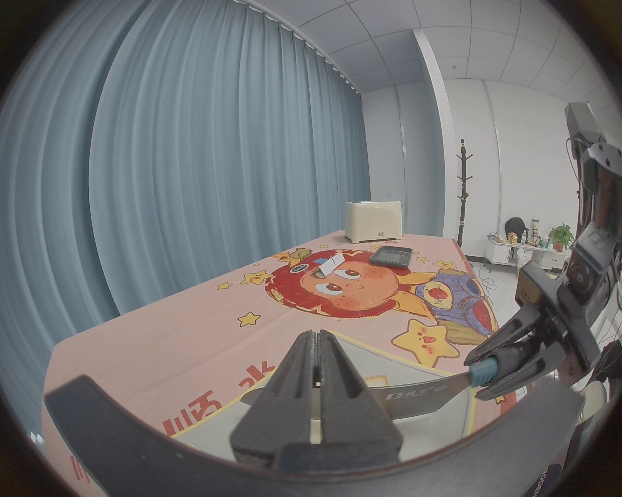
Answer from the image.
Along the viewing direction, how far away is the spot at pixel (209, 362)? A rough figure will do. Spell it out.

Sixteen centimetres

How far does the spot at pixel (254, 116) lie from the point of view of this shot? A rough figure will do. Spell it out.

Ninety-four centimetres

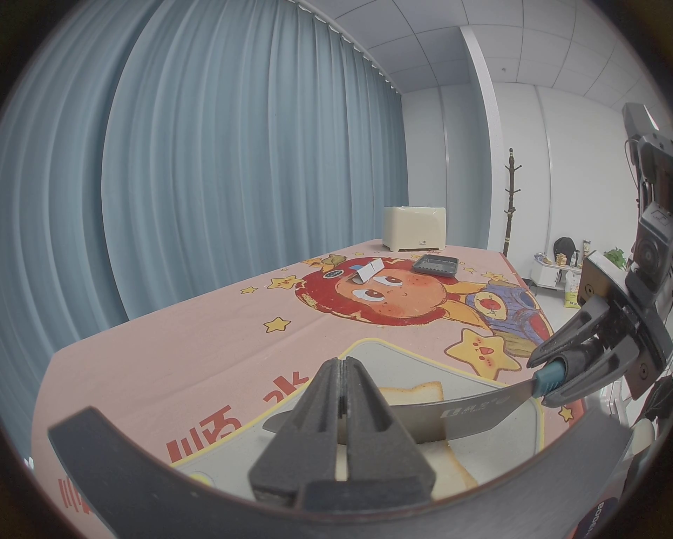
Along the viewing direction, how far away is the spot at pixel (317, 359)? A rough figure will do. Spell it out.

Eighteen centimetres

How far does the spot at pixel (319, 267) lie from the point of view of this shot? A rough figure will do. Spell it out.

Fifty centimetres

